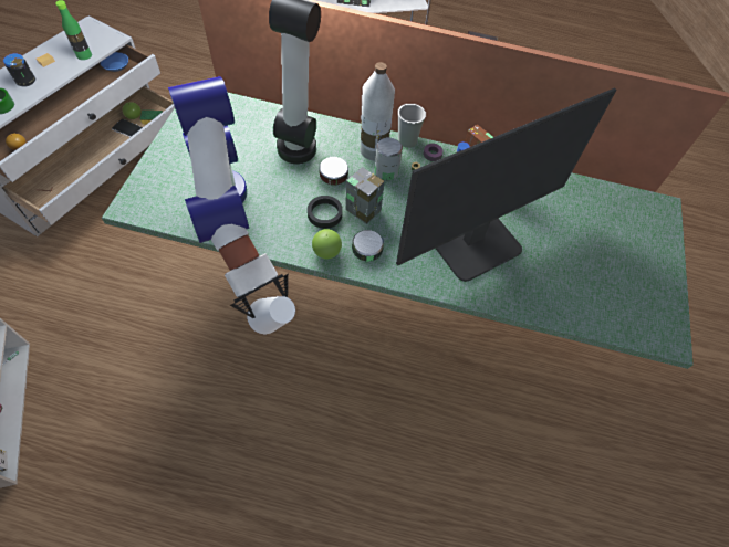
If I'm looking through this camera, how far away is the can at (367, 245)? 1.45 m
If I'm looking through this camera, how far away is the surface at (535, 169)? 1.31 m
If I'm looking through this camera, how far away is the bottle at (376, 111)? 1.49 m
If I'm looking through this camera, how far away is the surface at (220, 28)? 1.79 m
